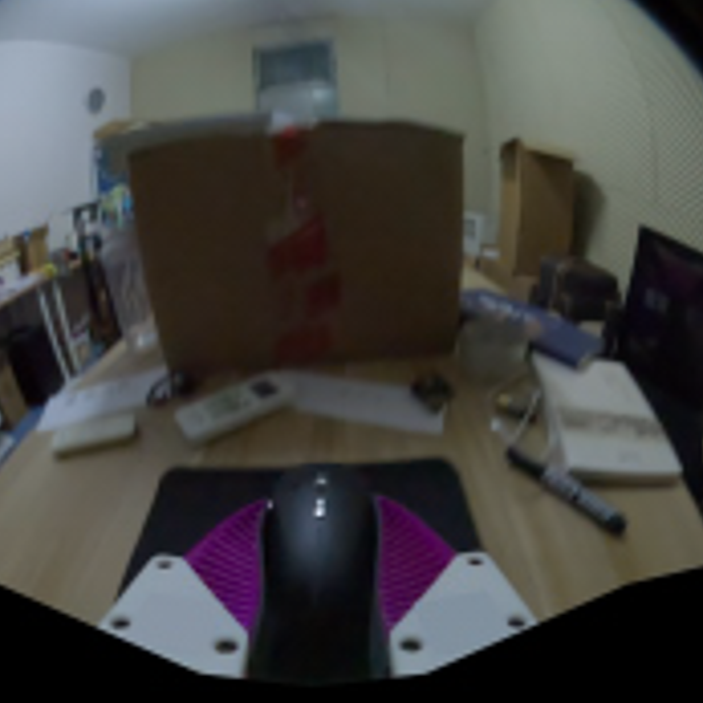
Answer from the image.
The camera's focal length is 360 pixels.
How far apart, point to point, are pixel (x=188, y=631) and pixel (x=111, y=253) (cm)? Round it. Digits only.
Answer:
55
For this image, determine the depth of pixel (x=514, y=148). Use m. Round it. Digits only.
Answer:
1.61
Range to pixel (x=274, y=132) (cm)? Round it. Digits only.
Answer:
33
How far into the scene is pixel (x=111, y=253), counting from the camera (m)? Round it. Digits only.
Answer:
0.44
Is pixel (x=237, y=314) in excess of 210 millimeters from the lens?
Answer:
Yes
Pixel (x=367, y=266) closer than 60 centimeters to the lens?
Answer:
Yes
